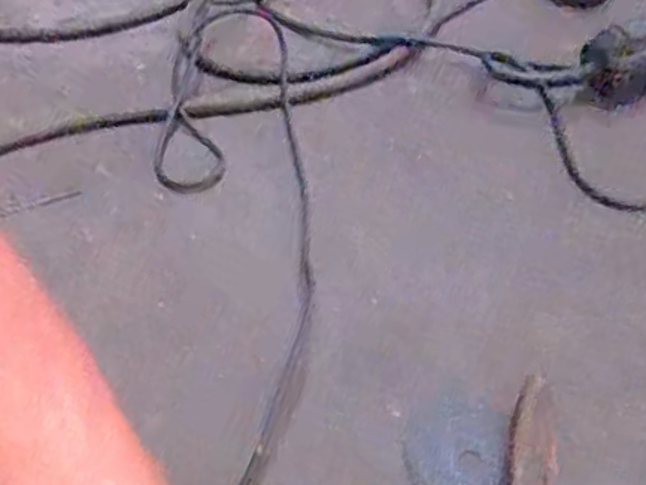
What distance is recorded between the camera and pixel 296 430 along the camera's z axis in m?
0.590

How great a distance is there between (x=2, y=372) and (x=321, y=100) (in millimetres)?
596

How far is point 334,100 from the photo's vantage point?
0.862 metres

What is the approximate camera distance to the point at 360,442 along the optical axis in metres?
0.585

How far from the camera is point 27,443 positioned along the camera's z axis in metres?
0.307

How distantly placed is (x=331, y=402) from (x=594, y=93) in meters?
0.444

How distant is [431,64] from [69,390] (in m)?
0.641

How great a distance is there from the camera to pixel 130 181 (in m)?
0.795

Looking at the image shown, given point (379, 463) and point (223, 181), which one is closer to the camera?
point (379, 463)

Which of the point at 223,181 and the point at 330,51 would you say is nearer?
the point at 223,181

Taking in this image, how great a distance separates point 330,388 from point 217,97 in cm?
39.7

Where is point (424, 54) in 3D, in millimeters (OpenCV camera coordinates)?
(109, -202, 892)

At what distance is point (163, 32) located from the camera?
38.57 inches

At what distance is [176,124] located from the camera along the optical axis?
2.804 feet

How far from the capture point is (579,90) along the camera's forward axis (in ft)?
2.754

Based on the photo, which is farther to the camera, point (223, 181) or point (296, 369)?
point (223, 181)

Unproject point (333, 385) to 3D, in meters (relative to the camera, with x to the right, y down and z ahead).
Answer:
(0.008, 0.105, 0.618)

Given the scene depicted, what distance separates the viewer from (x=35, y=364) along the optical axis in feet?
1.058

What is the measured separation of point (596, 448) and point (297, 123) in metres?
0.435

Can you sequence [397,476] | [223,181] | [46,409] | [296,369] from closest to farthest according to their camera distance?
[46,409]
[397,476]
[296,369]
[223,181]

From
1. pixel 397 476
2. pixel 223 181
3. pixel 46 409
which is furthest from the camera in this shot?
pixel 223 181

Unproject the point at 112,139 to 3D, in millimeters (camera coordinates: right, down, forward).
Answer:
(-204, -100, 832)

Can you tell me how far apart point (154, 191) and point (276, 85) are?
0.188 metres
